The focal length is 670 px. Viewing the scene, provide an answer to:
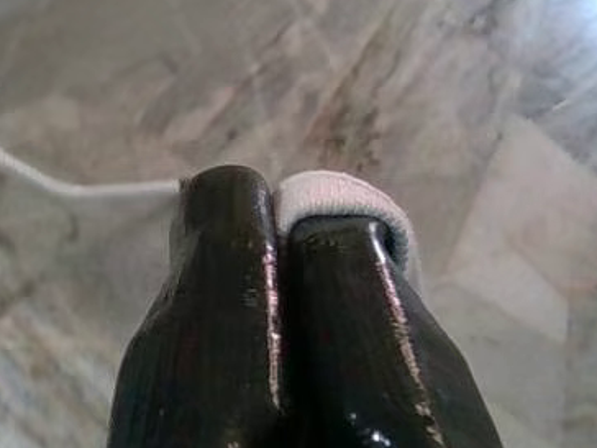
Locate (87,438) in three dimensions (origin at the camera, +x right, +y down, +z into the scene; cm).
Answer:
(-27.3, 27.7, 86.7)

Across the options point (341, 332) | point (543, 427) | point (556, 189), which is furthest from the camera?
point (556, 189)

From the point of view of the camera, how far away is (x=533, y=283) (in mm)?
1009

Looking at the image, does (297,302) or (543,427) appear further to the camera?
(543,427)

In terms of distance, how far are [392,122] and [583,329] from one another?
1.533 ft

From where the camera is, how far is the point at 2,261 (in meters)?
1.038

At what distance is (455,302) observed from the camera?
38.86 inches

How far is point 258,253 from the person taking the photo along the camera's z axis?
7.3 centimetres

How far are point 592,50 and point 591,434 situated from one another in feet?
2.599

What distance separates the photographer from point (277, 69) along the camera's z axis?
1328mm

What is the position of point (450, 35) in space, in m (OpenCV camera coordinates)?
(0.314, -0.393, 1.396)

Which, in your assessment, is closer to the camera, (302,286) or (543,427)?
(302,286)

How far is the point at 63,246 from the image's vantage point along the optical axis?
1.056 m

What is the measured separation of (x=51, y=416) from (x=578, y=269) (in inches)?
30.27

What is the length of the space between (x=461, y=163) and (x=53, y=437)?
762mm

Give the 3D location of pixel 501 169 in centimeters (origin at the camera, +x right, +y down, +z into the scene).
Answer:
(33.5, -9.3, 115.0)

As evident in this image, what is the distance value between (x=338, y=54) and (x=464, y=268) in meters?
0.551

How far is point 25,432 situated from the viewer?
0.870 metres

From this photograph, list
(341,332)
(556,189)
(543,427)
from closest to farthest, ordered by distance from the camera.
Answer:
(341,332) → (543,427) → (556,189)

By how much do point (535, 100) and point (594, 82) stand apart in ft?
0.429

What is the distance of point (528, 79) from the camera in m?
1.299

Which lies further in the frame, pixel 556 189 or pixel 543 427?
pixel 556 189

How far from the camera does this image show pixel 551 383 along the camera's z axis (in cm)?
92.3
